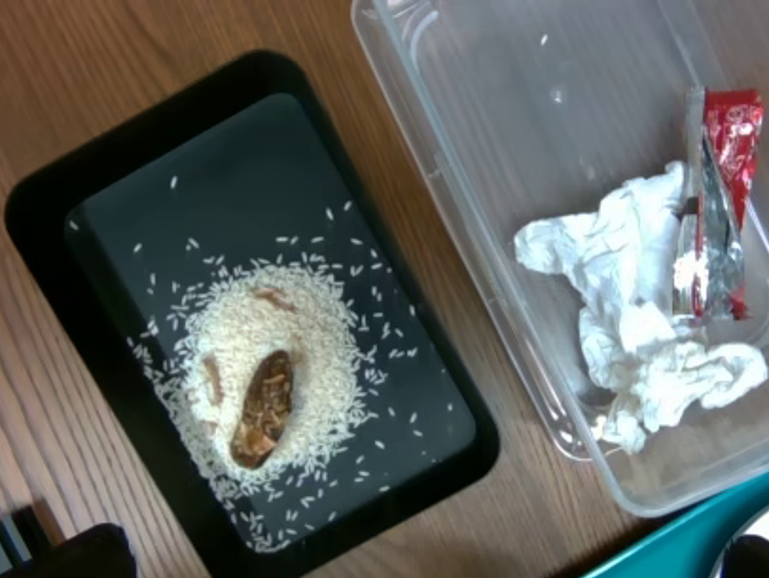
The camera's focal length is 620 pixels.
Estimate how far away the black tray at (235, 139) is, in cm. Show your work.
True size ~ 28.1 cm
Opposite edges: (136, 118), (370, 537)
Apparent size = sqrt((370 - 136)**2 + (537 - 118)**2) = 480 px
Distance from the camera = focal length * true size / apparent size = 620 * 28.1 / 480 = 36.3 cm
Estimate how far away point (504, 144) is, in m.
0.377
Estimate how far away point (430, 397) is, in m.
0.387
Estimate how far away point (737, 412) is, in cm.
38.7
